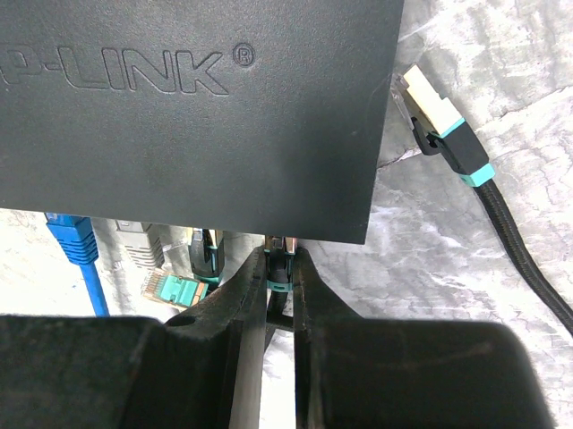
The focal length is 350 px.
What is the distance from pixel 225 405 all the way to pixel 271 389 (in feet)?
0.53

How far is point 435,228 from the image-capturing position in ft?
0.44

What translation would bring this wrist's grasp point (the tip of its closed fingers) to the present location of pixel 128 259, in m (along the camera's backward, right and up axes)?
(-0.019, -0.073, -0.004)

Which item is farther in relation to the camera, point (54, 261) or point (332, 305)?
point (54, 261)

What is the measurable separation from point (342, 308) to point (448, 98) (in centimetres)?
6.5

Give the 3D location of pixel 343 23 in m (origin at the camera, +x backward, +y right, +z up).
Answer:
(-0.080, 0.011, 0.043)

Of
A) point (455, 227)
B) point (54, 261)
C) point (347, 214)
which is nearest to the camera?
point (347, 214)

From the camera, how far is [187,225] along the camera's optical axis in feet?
0.38

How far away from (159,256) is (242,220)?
5.7 centimetres

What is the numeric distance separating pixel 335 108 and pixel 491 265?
0.318ft

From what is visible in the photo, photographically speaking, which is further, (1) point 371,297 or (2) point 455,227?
(1) point 371,297

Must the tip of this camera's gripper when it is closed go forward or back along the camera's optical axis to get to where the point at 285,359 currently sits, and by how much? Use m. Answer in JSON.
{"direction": "forward", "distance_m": 0.045}

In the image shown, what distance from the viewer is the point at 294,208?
4.21 inches

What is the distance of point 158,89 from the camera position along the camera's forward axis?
93 mm

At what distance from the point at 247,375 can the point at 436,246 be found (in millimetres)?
90

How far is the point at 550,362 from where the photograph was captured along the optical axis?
0.17 meters

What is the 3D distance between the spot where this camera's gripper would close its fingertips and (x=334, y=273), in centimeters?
2.5

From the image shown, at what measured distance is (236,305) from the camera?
8.6 cm

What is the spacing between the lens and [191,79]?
0.296ft

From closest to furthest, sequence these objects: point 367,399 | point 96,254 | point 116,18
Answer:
point 367,399 < point 116,18 < point 96,254

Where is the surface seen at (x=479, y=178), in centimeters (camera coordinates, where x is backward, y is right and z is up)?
(-10.7, 5.7, 1.1)

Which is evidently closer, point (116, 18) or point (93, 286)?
point (116, 18)

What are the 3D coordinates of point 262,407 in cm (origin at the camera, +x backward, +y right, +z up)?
(-22.7, -2.0, -12.6)

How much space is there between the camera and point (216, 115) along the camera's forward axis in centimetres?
9.4

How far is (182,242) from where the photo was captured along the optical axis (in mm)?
156

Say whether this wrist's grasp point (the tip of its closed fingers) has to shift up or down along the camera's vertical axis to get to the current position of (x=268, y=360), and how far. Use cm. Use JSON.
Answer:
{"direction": "down", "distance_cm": 6.5}

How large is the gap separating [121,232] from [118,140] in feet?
0.15
